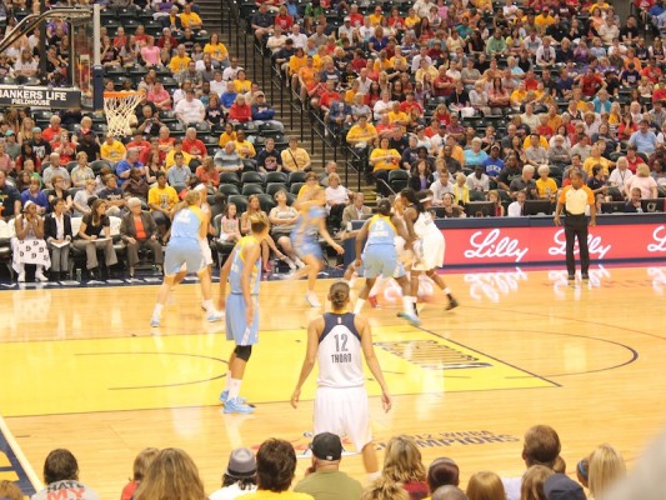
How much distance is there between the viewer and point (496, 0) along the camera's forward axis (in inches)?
1283

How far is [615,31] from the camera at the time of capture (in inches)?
1233

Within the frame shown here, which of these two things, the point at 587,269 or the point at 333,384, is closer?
the point at 333,384

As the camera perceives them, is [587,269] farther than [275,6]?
No

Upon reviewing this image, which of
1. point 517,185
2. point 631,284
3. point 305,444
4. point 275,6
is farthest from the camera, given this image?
point 275,6

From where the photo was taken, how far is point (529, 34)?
30316 millimetres

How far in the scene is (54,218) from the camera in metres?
20.1

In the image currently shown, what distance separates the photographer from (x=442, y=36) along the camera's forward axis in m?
28.9

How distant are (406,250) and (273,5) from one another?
46.0 ft

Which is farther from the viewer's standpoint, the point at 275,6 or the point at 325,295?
the point at 275,6

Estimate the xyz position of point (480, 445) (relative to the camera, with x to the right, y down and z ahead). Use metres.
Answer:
(1.23, 1.63, 9.94)

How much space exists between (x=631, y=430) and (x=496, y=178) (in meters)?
14.2

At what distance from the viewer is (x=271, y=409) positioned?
451 inches

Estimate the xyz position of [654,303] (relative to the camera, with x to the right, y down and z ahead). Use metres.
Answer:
(4.88, 0.81, 18.07)

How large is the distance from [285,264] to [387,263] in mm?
6855

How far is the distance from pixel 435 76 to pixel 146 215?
931cm

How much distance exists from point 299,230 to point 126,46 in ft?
31.2

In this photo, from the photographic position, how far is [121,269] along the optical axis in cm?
2127

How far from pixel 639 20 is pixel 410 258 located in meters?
19.8

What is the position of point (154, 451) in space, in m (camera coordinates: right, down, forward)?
(-0.92, 1.03, 6.11)

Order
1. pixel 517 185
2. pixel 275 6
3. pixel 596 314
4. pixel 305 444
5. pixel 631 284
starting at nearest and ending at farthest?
pixel 305 444 < pixel 596 314 < pixel 631 284 < pixel 517 185 < pixel 275 6

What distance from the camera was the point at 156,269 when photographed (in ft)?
69.9

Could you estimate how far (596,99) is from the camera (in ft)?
93.3
